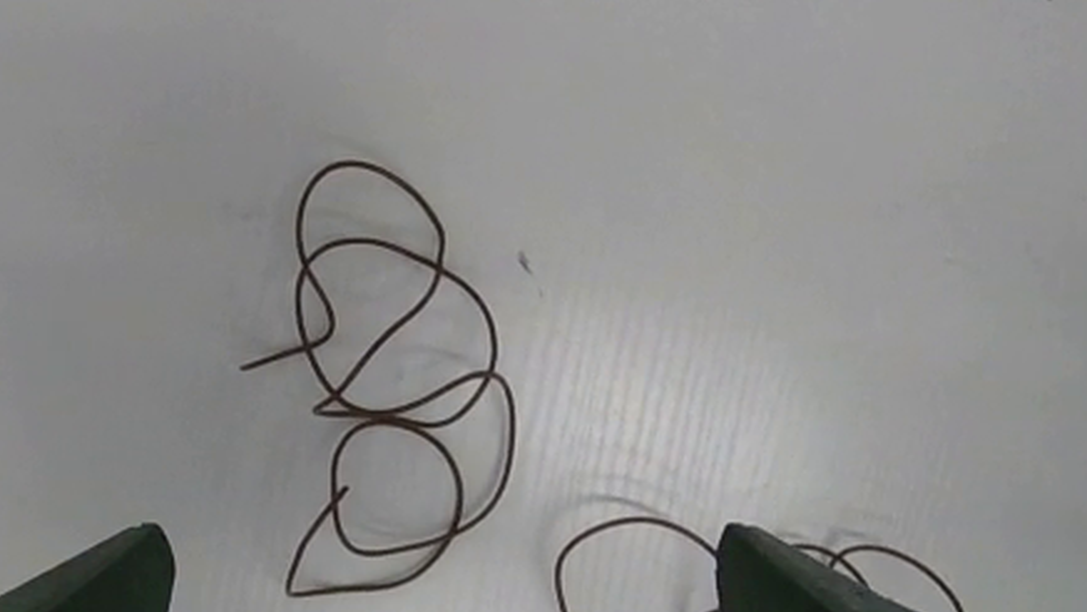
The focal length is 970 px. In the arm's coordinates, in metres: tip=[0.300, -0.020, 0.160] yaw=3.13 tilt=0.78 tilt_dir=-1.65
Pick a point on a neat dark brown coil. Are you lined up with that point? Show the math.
Neat dark brown coil: at (337, 406)
Spot straight below the gripper: (374, 453)
Gap right in the picture ~ -0.011 m
Gap up in the picture ~ 0.015 m
Picture right, in the arm's axes = (cos(yaw), sin(yaw)) = (cos(3.13), sin(3.13)) = (-1.000, 0.012)
Picture up, in the arm's axes = (-sin(yaw), cos(yaw)) = (-0.012, -1.000)
Move = gap right * picture right + gap up * picture up = -0.011 * (-1.000, 0.012) + 0.015 * (-0.012, -1.000) = (0.011, -0.015) m
Target = tip + move = (0.300, -0.020) + (0.011, -0.015) = (0.311, -0.035) m
Distance to move = sqrt(0.011**2 + (-0.015)**2) = 0.019 m
Lined up (within 0.02 m)? 0.019 < 0.02, so yes
